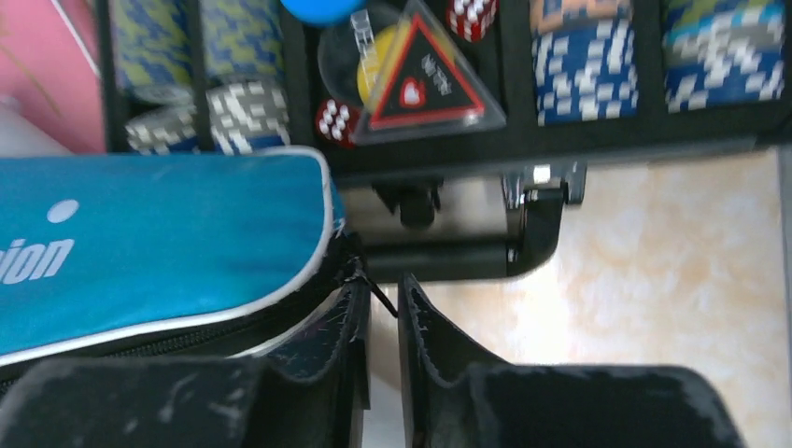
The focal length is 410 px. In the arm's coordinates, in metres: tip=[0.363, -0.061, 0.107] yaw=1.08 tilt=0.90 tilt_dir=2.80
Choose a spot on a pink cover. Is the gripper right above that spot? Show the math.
Pink cover: pixel (48, 77)
Going straight down, the gripper lands at: (415, 264)
Offset right in the image ≈ -0.240 m
Offset up in the image ≈ 0.119 m
Image right, in the arm's axes = (cos(yaw), sin(yaw)) = (cos(1.08), sin(1.08)) = (0.471, 0.882)
Image up, in the arm's axes = (-sin(yaw), cos(yaw)) = (-0.882, 0.471)
Move = offset right · image right + offset up · image up = -0.240 · (0.471, 0.882) + 0.119 · (-0.882, 0.471) = (-0.218, -0.156) m
Goal = tip + move = (0.363, -0.061) + (-0.218, -0.156) = (0.145, -0.217) m
Length of the move = √((-0.218)² + (-0.156)²) = 0.268 m
Lined up (within 0.02 m)? 0.268 ≥ 0.02, so no
